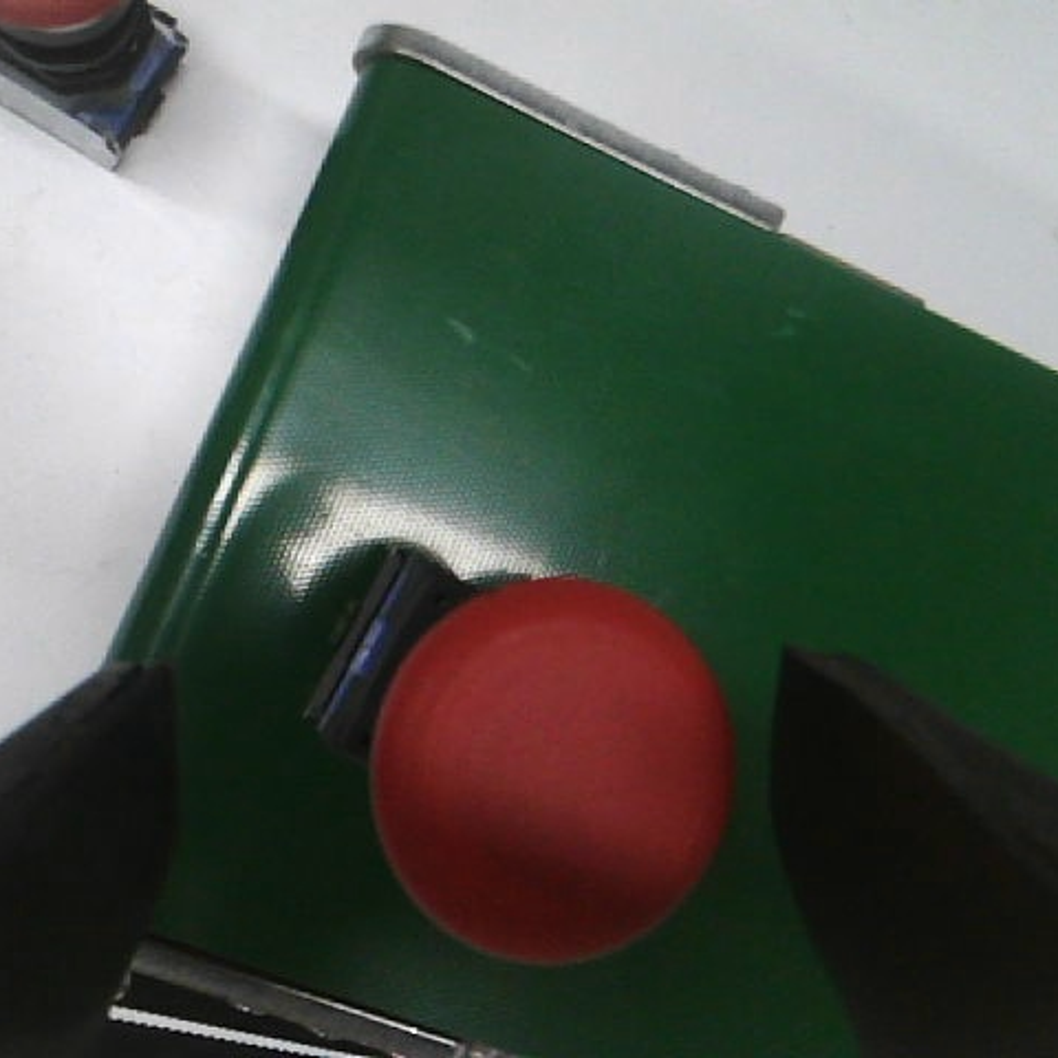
(1) Is the red button small enough across to fit a 6.2 centimeters opening?
(a) No
(b) Yes
Solution: (b)
(2) Estimate how far from the lens the red button is.
(a) 19.8 centimeters
(b) 4.1 centimeters
(c) 11.7 centimeters
(d) 6.9 centimeters
Solution: (c)
(3) how far the green belt at [651, 375] from the red button at [554, 765]
(a) 6.2 centimeters
(b) 9.2 centimeters
Solution: (b)
